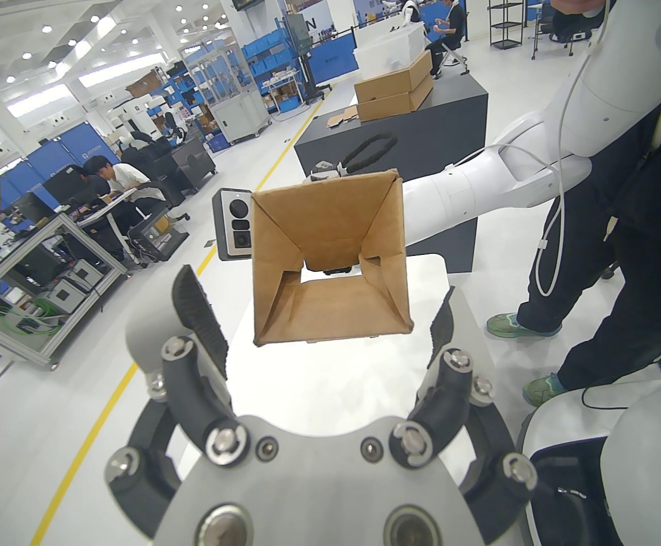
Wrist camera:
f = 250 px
Distance of the point at (438,286) from the lens?
A: 0.94 m
B: 0.61 m
Answer: B
How far does the point at (161,83) lie from the point of view of this shot?
A: 24.85 m
B: 11.96 m
C: 5.76 m
Answer: C
Estimate the camera's range to the point at (265,170).
A: 3.72 m
B: 2.25 m
C: 6.15 m
D: 1.36 m
Answer: A
